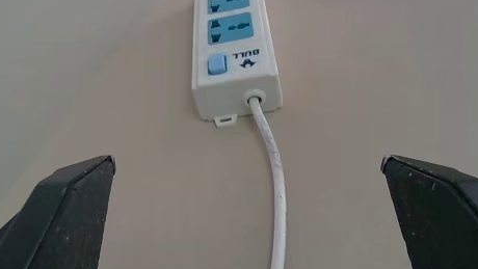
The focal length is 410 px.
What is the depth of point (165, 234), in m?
0.23
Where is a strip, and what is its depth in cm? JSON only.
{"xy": [235, 30], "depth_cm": 28.2}
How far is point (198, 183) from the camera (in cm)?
24.8
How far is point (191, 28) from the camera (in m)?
0.36
